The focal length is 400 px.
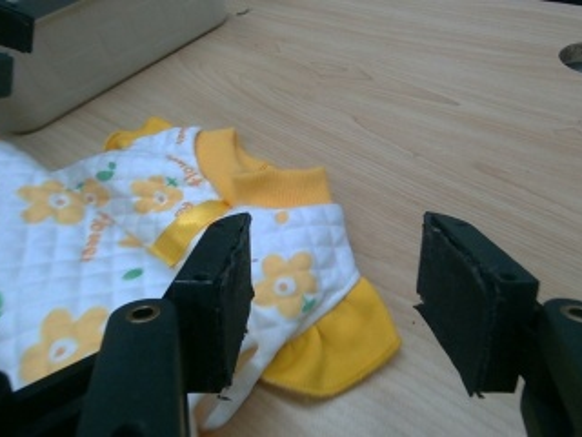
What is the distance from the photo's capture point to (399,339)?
0.549 ft

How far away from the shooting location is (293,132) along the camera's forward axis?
0.926ft

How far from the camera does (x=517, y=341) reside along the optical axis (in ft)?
0.234

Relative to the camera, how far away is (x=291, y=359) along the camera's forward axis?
0.546 ft

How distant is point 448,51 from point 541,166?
14.4 centimetres

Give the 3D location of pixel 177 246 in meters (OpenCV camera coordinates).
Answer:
(-0.059, 0.015, 0.206)

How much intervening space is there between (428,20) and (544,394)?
14.83 inches

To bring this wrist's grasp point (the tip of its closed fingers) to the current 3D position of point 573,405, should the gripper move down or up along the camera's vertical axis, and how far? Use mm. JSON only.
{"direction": "down", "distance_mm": 19}

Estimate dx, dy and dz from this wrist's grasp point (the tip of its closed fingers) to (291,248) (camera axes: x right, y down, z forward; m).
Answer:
(-0.012, 0.007, 0.066)

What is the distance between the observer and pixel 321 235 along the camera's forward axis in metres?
0.186

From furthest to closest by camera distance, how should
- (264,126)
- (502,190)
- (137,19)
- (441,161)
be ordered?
(137,19)
(264,126)
(441,161)
(502,190)

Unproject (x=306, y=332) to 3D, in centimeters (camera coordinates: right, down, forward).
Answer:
(0.7, 5.0, 17.2)

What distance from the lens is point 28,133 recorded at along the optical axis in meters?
0.331

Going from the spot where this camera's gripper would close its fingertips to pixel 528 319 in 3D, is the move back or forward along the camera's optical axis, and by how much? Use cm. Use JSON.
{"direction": "back", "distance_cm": 4.2}

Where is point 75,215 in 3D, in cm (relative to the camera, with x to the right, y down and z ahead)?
(-9.8, -0.1, 18.2)

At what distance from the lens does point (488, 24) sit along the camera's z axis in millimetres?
343

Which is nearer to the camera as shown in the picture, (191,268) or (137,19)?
(191,268)

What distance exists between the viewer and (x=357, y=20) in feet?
1.247

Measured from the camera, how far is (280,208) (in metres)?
0.194

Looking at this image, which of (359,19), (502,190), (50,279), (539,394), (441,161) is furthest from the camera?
(359,19)

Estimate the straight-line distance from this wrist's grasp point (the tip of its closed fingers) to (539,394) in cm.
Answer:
6.0

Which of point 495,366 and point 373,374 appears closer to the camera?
point 495,366

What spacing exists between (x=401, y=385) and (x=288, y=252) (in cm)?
7.3

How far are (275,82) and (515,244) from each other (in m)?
0.221

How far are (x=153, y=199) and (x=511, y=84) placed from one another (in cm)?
26.1

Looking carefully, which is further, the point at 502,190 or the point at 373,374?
the point at 502,190

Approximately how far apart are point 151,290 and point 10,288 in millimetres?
65
